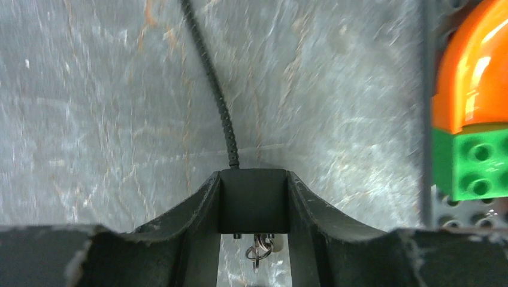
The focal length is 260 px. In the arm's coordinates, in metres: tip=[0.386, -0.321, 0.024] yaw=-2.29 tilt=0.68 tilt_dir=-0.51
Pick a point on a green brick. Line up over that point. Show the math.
Green brick: pixel (469, 152)
Going straight down, the gripper lands at: (254, 176)
Gap right in the picture ~ 0.096 m
Gap up in the picture ~ 0.022 m
Picture right, in the arm's axes = (cos(yaw), sin(yaw)) = (cos(-2.29), sin(-2.29)) = (-0.659, -0.752)
Picture up, in the arm's axes = (-sin(yaw), cos(yaw)) = (0.752, -0.659)
Move = gap right * picture right + gap up * picture up = 0.096 * (-0.659, -0.752) + 0.022 * (0.752, -0.659) = (-0.047, -0.087) m
Goal = tip + move = (0.386, -0.321) + (-0.047, -0.087) = (0.339, -0.408) m
Length of the move = sqrt((-0.047)**2 + (-0.087)**2) = 0.099 m
Already lined up (within 0.02 m)? 0.099 >= 0.02, so no
